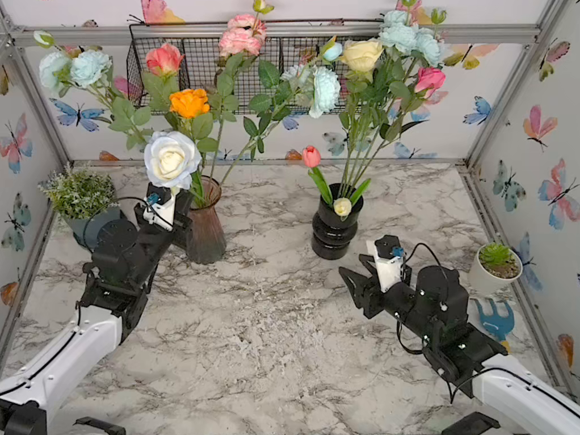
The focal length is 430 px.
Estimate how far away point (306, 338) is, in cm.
90.8
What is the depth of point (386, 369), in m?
0.864
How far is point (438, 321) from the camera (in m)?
0.619
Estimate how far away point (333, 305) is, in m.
0.954
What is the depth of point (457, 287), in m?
0.608
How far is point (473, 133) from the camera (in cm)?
117.7
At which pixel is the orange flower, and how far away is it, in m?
(189, 103), 0.814 m
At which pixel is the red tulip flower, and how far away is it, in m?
(312, 157), 0.823 m
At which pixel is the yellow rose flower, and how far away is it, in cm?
(360, 55), 78.5 cm
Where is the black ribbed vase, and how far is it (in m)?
(336, 216), 0.788 m
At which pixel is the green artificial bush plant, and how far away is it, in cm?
(79, 194), 93.4 cm
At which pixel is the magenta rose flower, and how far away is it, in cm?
(430, 79), 78.2 cm
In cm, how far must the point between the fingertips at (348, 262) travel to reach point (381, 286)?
10.7
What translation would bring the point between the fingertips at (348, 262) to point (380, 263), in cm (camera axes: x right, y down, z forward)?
2.8, -1.2, -10.9
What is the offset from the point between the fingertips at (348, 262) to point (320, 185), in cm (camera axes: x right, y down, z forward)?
-3.8, -14.8, 8.9
